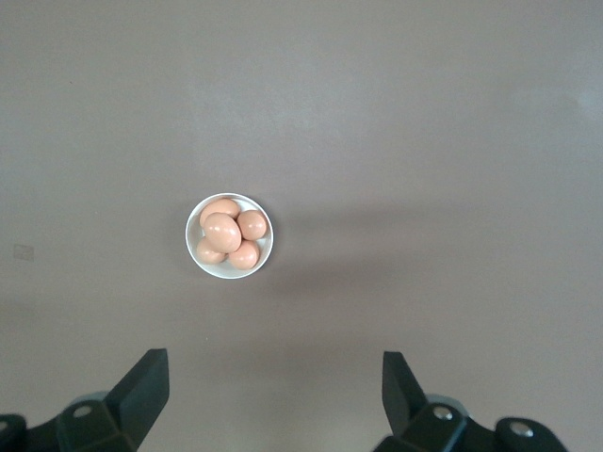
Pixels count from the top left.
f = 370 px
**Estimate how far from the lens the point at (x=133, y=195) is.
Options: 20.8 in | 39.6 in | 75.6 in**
20.8 in

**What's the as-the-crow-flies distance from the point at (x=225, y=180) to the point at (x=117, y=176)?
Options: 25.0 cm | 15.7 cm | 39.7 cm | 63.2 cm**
15.7 cm

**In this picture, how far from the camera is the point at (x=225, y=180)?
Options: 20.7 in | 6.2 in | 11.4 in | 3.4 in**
20.7 in

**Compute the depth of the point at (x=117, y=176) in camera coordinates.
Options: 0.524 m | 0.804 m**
0.524 m

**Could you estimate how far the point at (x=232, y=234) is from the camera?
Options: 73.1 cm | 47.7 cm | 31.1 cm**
47.7 cm

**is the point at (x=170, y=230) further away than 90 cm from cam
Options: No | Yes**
No

